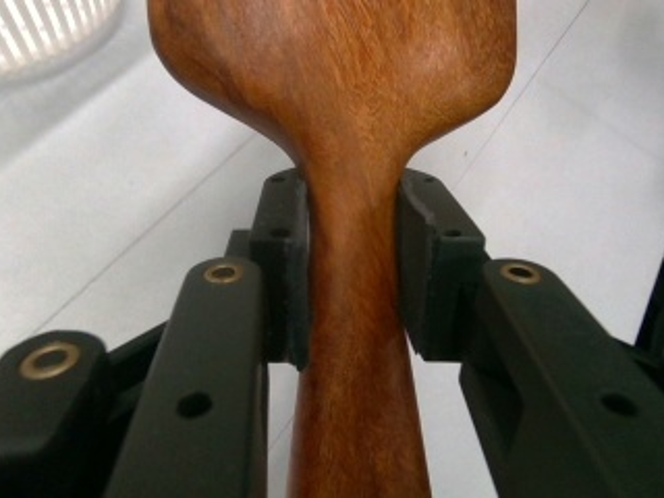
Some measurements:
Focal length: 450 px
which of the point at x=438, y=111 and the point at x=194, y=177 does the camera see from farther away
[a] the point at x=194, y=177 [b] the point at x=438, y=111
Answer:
[a] the point at x=194, y=177
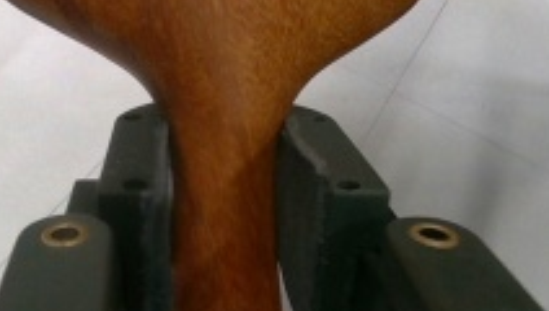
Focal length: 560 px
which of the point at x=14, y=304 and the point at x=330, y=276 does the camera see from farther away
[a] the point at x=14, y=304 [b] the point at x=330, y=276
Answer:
[b] the point at x=330, y=276
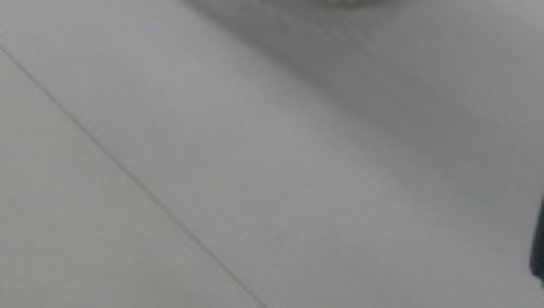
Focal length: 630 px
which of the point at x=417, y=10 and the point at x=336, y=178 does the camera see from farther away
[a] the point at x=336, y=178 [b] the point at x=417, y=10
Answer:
[b] the point at x=417, y=10
